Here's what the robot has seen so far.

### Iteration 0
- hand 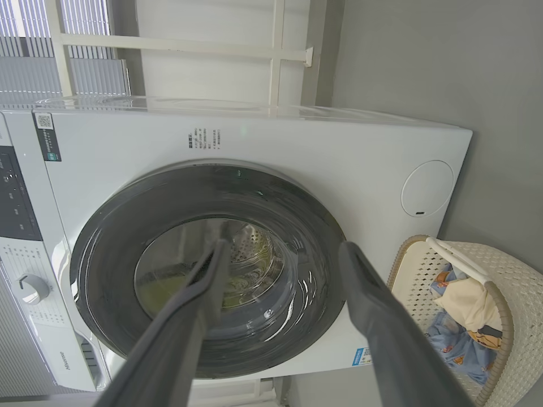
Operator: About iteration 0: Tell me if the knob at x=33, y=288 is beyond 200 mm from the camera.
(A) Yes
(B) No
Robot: A
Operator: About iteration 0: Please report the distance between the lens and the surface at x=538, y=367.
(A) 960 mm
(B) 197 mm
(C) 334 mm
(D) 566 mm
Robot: C

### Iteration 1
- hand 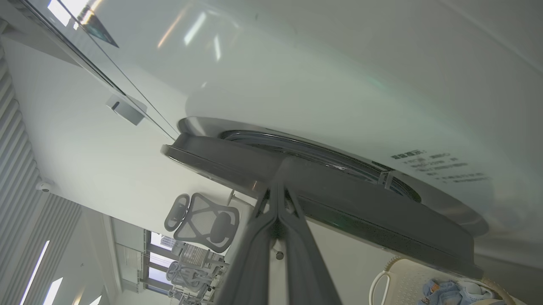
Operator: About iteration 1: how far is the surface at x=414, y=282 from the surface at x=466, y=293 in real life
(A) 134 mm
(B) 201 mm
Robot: A

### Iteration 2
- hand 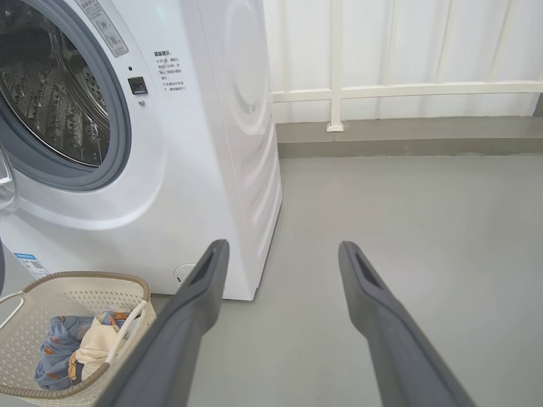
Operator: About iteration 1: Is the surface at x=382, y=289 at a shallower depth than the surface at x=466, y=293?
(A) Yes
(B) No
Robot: B
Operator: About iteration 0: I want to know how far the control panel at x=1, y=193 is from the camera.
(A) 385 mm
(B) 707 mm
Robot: A
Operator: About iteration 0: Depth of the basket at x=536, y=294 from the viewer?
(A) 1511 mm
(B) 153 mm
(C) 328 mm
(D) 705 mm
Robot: C
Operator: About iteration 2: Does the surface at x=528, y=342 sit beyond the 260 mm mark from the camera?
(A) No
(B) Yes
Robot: B
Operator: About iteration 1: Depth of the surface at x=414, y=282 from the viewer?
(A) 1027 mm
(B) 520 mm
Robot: B
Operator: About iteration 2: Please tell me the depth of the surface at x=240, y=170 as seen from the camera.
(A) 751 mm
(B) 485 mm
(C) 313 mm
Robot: B
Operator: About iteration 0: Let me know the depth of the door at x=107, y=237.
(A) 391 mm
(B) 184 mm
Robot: A
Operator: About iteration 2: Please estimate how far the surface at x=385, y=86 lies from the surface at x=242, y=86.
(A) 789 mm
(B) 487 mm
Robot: A
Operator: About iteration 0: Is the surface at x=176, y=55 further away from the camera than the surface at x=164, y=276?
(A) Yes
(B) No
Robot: A
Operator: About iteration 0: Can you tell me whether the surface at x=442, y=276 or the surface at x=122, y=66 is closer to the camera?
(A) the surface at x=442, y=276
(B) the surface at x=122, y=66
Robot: A
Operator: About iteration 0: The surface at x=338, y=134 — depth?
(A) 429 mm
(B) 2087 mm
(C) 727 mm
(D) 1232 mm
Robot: A
